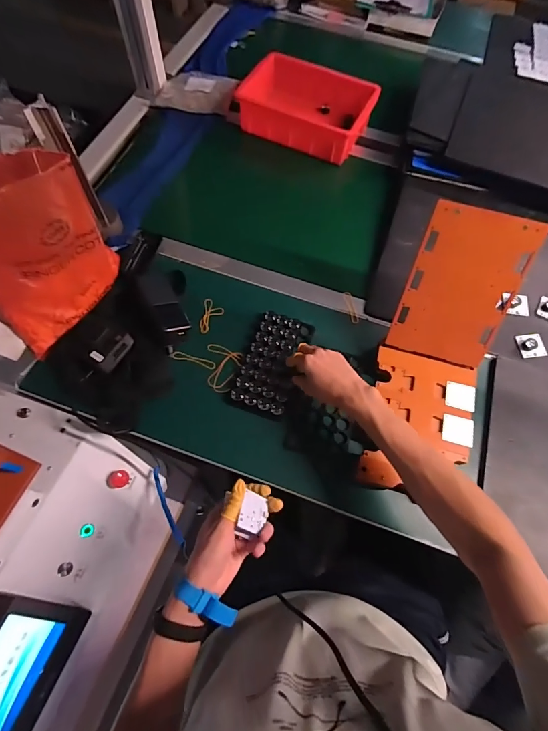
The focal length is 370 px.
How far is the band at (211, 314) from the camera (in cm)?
71.1
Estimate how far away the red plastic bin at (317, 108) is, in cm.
91.6
